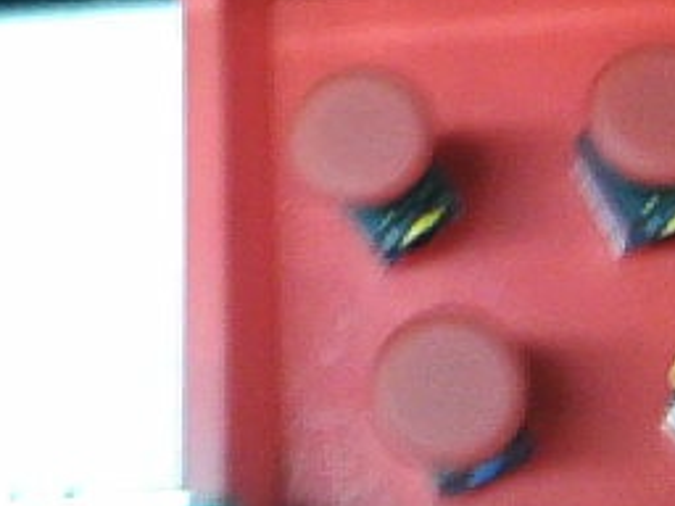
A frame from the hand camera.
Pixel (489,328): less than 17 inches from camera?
yes
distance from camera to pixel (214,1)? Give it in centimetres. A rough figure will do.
approximately 40 centimetres
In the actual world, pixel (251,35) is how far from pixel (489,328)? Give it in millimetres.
approximately 139 millimetres
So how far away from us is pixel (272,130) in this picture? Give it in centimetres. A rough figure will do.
approximately 40 centimetres
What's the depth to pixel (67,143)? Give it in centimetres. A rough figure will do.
approximately 43 centimetres
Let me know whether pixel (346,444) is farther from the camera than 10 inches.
yes
